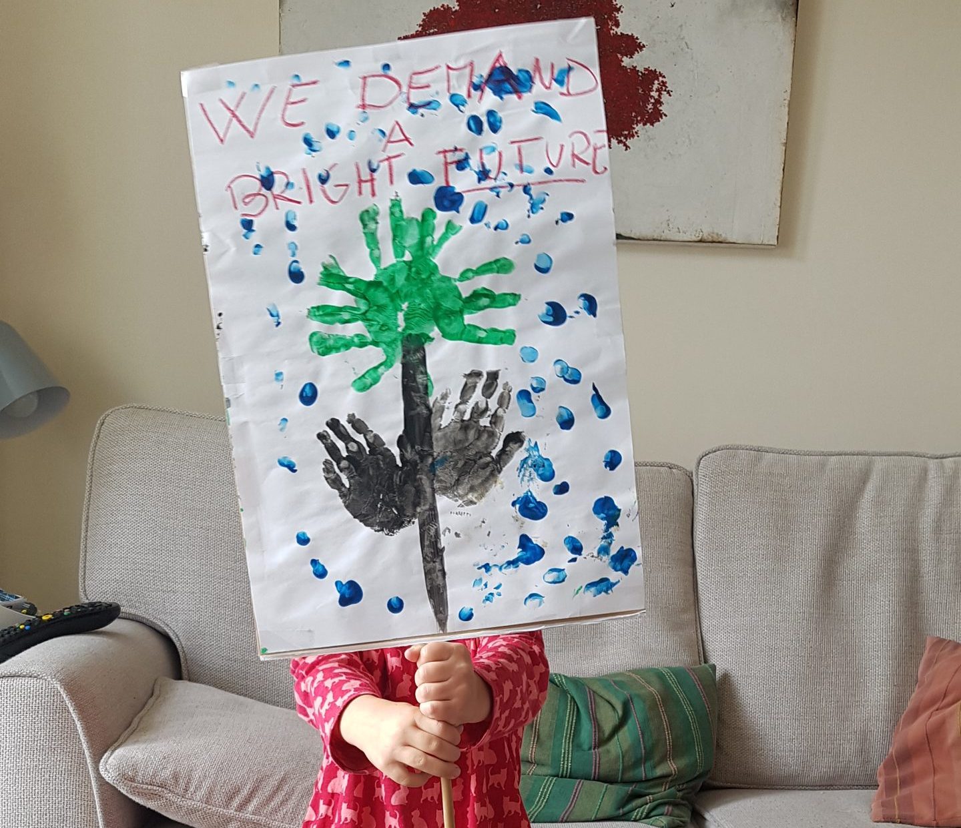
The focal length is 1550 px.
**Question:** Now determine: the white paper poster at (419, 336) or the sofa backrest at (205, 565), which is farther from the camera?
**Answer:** the sofa backrest

